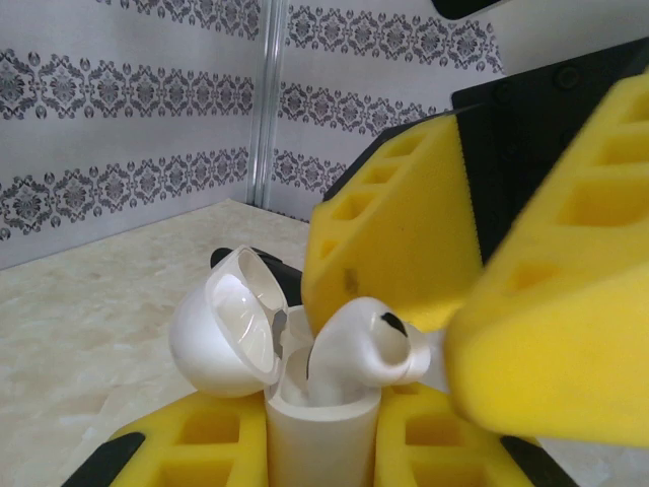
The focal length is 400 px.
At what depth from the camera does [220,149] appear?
749 millimetres

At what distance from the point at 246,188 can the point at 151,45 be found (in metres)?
0.355

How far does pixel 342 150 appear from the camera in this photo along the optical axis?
77.5 cm

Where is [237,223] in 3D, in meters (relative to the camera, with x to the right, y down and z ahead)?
(-0.140, -0.041, 0.702)

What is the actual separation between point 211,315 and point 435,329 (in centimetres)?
6.1

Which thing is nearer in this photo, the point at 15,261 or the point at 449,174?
the point at 449,174

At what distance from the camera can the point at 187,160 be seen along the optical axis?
26.78 inches

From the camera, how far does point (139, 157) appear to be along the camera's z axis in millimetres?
592

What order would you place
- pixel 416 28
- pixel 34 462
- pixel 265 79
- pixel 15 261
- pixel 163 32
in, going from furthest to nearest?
pixel 265 79 → pixel 416 28 → pixel 163 32 → pixel 15 261 → pixel 34 462

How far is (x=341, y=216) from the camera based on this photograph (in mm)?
97

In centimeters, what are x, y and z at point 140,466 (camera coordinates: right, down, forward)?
(-2.5, 3.0, 5.5)

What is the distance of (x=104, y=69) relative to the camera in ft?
1.656

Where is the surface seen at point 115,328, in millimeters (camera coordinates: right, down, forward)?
(-201, 81, 393)

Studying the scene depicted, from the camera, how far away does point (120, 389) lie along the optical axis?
32.4cm

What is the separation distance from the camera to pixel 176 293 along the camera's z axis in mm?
466

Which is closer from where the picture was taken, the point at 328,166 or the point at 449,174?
the point at 449,174

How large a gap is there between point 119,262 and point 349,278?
1.664 ft

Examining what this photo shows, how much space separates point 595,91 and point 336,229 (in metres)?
0.069

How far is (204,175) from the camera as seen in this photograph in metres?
0.731

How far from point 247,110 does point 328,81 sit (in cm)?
16.7

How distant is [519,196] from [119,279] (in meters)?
0.469

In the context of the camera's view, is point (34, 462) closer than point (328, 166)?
Yes

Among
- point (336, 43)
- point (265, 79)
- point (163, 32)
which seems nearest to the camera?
point (163, 32)
